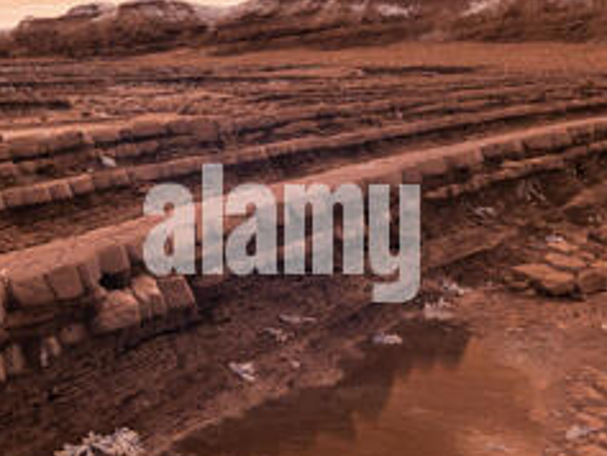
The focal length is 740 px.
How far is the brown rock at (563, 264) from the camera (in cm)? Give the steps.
Edge pixels: (545, 255), (587, 267)
Physical size ≈ 39.9 cm
Size in pixels = √((587 - 545)² + (267 - 255)²) = 44 px
Distance = focal length × physical size / size in pixels = 740 × 39.9 / 44 = 671.0 cm
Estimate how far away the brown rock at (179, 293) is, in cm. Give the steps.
Edge pixels: (171, 276), (183, 309)
Physical size ≈ 22.9 cm
Size in pixels = √((183 - 171)² + (309 - 276)²) = 35 px
Distance = focal length × physical size / size in pixels = 740 × 22.9 / 35 = 484.2 cm
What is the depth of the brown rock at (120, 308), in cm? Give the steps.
Edge pixels: (93, 317), (142, 317)
Physical size ≈ 28.4 cm
Size in pixels = 142 - 93 = 49 px
Distance = focal length × physical size / size in pixels = 740 × 28.4 / 49 = 428.9 cm
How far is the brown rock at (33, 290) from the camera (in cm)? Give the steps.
Edge pixels: (7, 291), (53, 291)
Physical size ≈ 24.5 cm
Size in pixels = 53 - 7 = 46 px
Distance = focal length × physical size / size in pixels = 740 × 24.5 / 46 = 394.1 cm
